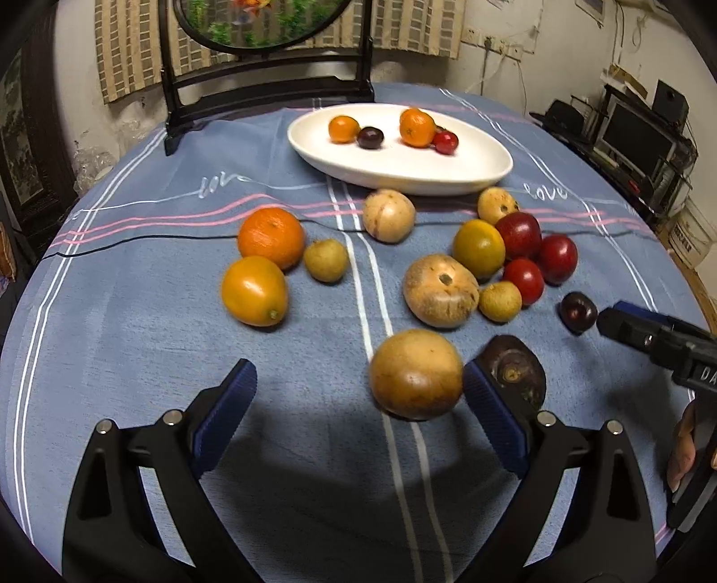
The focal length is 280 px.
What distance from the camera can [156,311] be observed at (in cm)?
15.0

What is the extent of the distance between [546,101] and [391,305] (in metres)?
1.565

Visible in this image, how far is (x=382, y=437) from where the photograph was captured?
0.116 metres

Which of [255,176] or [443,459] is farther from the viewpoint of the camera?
[255,176]

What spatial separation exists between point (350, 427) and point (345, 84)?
0.505 m

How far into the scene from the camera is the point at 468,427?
0.118m

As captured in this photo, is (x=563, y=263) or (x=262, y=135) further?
(x=262, y=135)

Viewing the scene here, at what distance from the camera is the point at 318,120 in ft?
1.023

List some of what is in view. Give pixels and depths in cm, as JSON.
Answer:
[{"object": "dark wrinkled fruit", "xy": [515, 372], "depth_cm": 11.9}, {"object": "tabletop", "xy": [134, 358], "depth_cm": 12.8}, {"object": "tan round fruit", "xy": [416, 374], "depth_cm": 10.9}, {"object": "white dish", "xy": [470, 179], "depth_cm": 19.8}]

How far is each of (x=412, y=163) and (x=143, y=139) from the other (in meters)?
0.500

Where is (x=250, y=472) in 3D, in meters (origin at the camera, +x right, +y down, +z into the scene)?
(-0.051, 0.089, 0.101)

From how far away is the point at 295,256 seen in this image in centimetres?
17.3

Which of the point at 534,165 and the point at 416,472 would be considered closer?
the point at 416,472

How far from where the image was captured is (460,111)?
0.422m

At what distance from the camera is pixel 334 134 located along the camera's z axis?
287 mm

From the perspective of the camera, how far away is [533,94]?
92.6cm

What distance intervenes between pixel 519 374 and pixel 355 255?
126mm

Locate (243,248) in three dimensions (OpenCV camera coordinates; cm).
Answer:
(-7.2, -2.2, 16.1)
